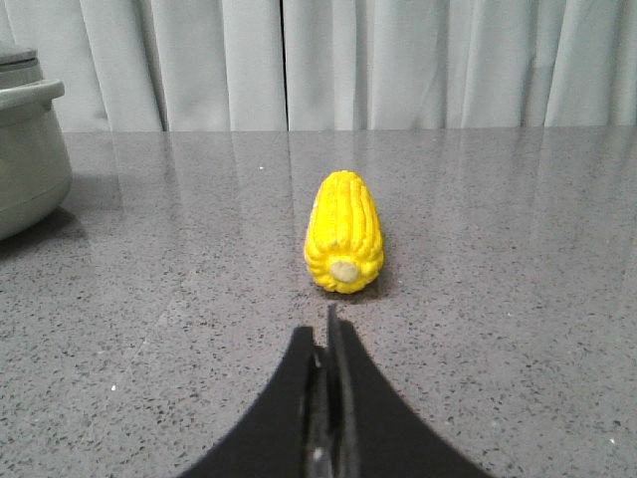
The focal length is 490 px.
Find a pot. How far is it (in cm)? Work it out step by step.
Position in the image: (34, 156)
Opposite edges: (35, 53), (35, 222)
Size in the image = 222 - 53 = 169 px
Actual size ≈ 14.1 cm
Distance from the camera = focal length · actual size / size in the image = 490 · 14.1 / 169 = 40.9 cm
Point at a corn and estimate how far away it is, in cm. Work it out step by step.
Position in the image: (343, 238)
Opposite edges: (306, 234), (380, 229)
Size in the image = √((380 - 306)² + (234 - 229)²) = 74 px
Actual size ≈ 4.8 cm
Distance from the camera = focal length · actual size / size in the image = 490 · 4.8 / 74 = 31.8 cm
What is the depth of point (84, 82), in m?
0.757
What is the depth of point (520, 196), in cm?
47.3
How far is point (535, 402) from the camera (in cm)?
22.6
